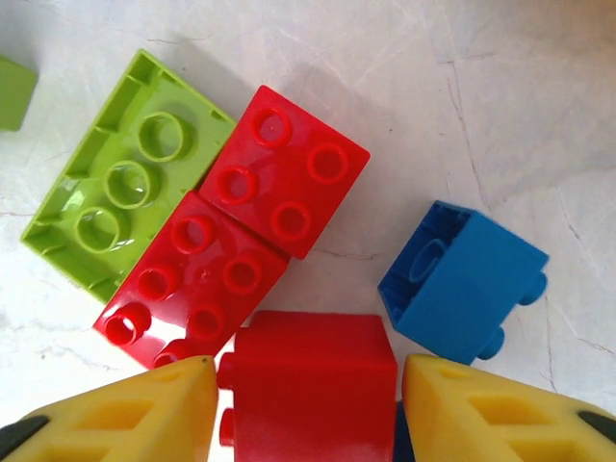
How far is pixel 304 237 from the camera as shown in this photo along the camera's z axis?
3.67 inches

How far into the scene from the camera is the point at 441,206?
10.3cm

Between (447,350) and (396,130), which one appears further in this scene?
(396,130)

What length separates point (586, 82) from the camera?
101 millimetres

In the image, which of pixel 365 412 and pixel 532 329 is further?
pixel 532 329

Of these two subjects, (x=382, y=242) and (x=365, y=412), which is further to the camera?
(x=382, y=242)

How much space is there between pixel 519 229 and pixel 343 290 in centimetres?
5.4

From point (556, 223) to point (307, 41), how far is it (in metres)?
0.088

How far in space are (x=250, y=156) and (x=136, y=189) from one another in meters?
0.037

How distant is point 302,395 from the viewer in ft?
0.282

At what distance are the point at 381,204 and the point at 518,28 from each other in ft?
0.194

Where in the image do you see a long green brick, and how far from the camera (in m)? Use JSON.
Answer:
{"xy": [120, 183], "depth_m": 0.104}

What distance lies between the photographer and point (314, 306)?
0.384ft

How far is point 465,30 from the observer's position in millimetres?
102

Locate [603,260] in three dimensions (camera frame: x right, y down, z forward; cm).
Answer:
(8.7, 0.8, 10.9)

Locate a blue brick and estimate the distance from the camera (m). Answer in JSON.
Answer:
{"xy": [462, 289], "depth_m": 0.081}

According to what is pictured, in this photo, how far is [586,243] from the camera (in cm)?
10.8

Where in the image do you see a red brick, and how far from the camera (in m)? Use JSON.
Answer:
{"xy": [313, 404], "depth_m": 0.086}

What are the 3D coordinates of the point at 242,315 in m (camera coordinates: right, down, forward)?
(-0.016, 0.021, 0.098)

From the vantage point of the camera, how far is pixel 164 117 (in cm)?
10.0
